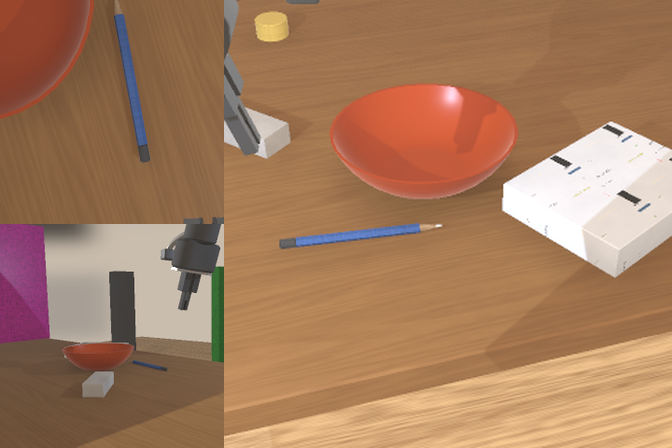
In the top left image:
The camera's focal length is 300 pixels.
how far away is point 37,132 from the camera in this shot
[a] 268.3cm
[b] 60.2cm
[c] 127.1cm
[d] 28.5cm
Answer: d
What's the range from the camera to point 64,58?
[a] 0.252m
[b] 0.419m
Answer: a
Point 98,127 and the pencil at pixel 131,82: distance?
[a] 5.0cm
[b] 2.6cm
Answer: a
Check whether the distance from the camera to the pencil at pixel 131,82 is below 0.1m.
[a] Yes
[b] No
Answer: b
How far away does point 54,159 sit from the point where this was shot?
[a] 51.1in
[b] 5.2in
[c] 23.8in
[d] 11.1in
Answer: d
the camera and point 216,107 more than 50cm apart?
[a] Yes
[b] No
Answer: b
